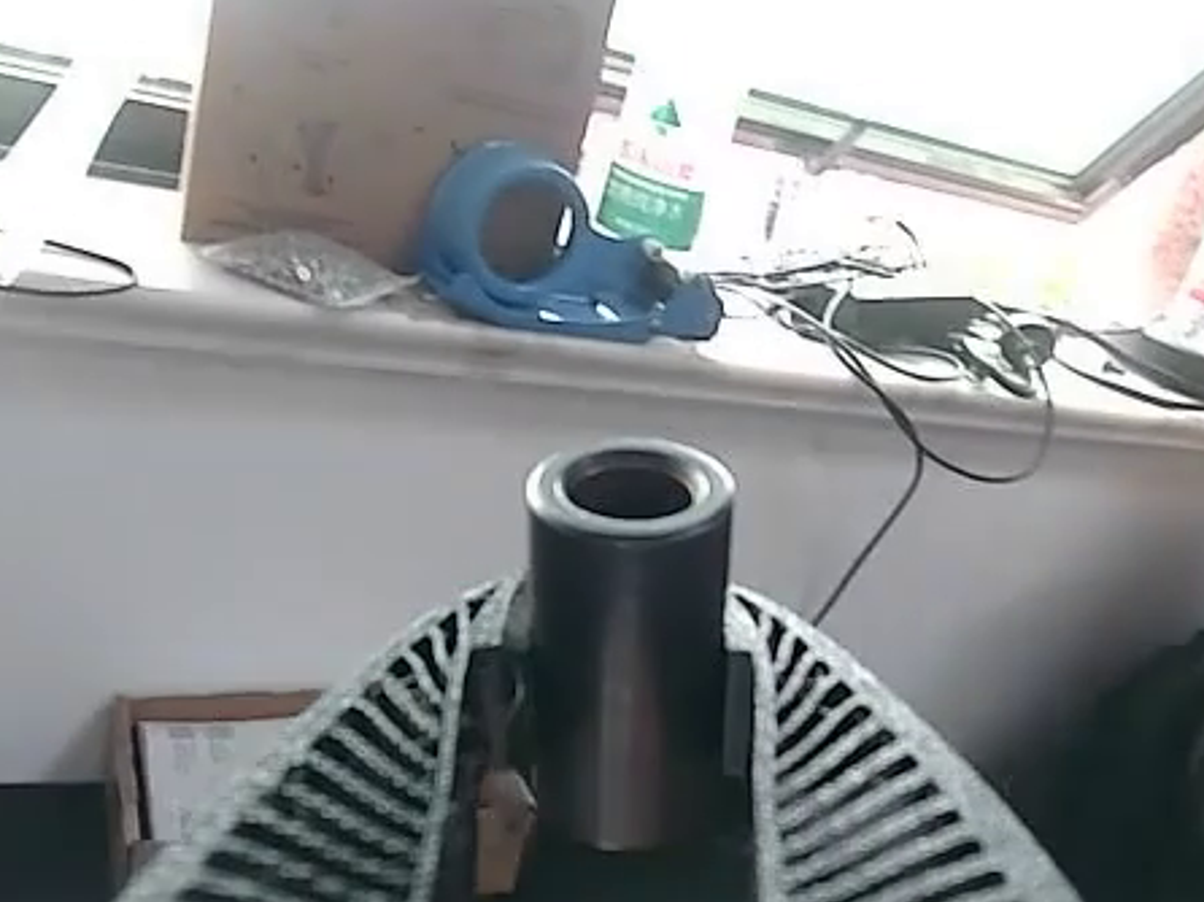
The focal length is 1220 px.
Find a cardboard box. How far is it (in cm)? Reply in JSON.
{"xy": [411, 12], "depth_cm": 59.9}
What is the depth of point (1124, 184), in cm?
110.7
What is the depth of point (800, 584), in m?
0.785
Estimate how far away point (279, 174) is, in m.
0.598
